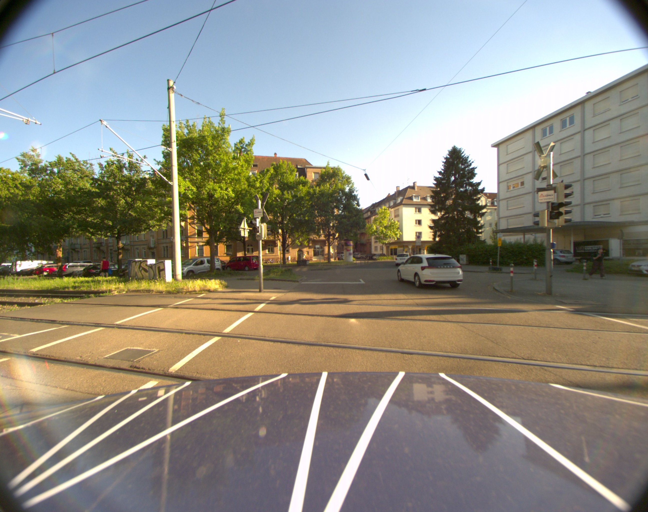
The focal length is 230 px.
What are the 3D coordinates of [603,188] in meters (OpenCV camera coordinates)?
(31.31, -7.82, 25.61)

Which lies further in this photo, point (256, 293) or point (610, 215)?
point (610, 215)

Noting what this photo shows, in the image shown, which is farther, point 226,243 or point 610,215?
point 226,243

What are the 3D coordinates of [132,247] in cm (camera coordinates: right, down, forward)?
(-4008, -234, 4727)

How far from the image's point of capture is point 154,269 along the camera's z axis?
1226cm

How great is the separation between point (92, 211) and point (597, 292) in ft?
115

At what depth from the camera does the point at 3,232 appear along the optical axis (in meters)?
17.0

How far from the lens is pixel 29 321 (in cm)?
639

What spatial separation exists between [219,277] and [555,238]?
4085 cm

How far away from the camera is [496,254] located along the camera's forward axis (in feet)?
73.9

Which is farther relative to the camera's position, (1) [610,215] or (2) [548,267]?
(1) [610,215]

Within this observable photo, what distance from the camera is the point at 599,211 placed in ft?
85.2

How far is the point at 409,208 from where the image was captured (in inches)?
2011

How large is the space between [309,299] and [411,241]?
47.7 metres

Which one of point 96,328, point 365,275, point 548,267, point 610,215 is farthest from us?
point 610,215

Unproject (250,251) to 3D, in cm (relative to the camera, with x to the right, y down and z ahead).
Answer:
(-1451, -139, 4421)

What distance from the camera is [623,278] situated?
1373 centimetres

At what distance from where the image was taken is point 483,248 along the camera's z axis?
23590 mm

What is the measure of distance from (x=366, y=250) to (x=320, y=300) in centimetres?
6653

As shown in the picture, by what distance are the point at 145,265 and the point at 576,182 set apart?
146 ft

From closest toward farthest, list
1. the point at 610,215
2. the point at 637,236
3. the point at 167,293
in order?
the point at 167,293 → the point at 637,236 → the point at 610,215

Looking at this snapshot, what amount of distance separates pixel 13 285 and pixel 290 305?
1956 cm

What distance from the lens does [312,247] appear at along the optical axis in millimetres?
46726
